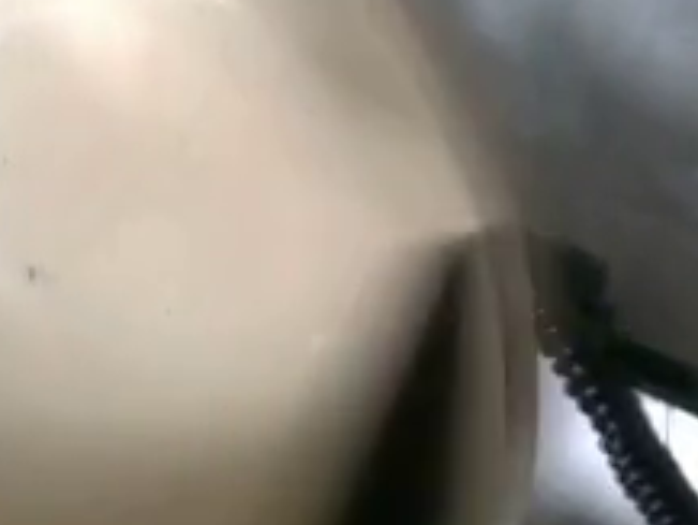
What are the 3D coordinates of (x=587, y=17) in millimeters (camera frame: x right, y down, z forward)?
(147, -151, 641)

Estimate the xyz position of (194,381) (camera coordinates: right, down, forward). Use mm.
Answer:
(-23, 19, 175)

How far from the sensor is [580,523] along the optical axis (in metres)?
0.474

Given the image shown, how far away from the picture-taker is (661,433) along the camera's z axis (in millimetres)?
434

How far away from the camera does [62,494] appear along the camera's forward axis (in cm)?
17.1

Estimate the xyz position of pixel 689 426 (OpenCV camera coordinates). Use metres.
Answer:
(0.147, 0.071, 0.436)

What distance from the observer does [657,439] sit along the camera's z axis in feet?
1.401

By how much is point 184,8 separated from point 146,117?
0.018m

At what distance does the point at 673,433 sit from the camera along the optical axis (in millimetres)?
437

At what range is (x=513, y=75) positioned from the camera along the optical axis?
66.7 cm

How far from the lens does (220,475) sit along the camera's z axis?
0.172 metres

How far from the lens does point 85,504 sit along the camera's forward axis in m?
0.170

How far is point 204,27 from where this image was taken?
15.9 cm

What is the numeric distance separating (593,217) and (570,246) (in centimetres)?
2.4
